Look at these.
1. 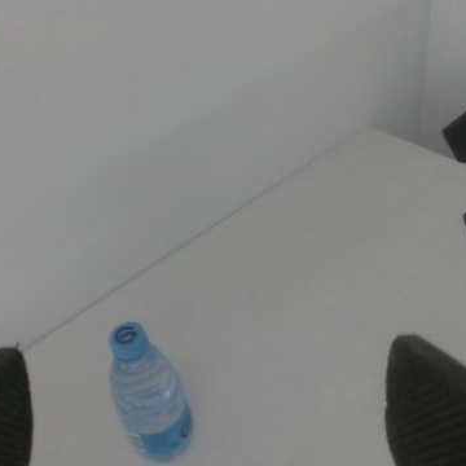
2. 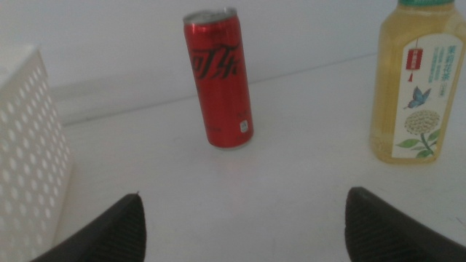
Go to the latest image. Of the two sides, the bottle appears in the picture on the right.
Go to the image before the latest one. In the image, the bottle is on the left.
